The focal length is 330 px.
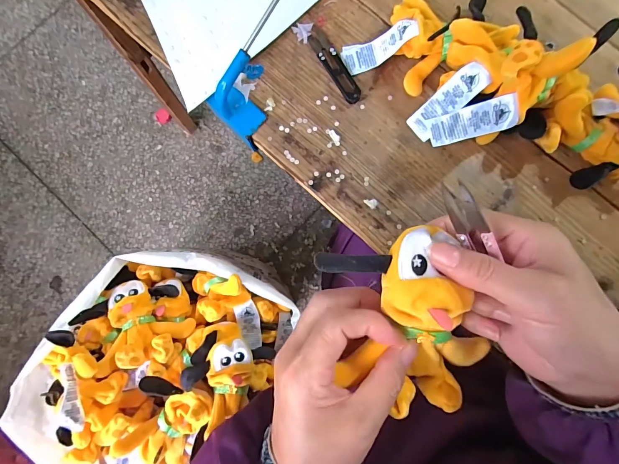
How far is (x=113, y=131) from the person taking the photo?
3.335ft

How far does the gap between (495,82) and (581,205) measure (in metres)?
0.18

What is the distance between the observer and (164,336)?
401 mm

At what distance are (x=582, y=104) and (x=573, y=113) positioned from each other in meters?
0.01

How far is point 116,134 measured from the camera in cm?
101.6

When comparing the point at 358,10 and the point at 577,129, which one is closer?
the point at 577,129

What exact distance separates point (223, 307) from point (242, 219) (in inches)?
23.64

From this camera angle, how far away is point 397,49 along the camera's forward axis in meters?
0.35

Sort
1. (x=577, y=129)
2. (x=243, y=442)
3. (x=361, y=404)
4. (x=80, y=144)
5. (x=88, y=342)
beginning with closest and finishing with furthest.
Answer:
(x=361, y=404)
(x=243, y=442)
(x=577, y=129)
(x=88, y=342)
(x=80, y=144)

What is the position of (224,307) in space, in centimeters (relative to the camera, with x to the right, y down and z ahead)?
(-11.0, 9.7, 42.9)

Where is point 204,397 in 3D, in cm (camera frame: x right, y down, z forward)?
(-12.5, 19.8, 39.7)

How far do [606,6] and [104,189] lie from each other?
1152 mm

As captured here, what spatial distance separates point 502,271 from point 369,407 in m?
0.11

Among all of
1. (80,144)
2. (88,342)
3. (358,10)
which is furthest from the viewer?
(80,144)

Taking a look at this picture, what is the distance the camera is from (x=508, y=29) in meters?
0.34

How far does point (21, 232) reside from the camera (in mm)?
988

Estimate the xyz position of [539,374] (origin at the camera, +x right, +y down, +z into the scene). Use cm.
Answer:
(14.1, 8.8, 20.4)

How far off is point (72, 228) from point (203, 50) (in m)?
0.87

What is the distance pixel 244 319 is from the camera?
444mm

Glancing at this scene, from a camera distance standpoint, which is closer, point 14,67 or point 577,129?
point 577,129

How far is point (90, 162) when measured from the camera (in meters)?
1.00

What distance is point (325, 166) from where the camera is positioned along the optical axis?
369 millimetres

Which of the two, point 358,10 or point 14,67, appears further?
point 14,67
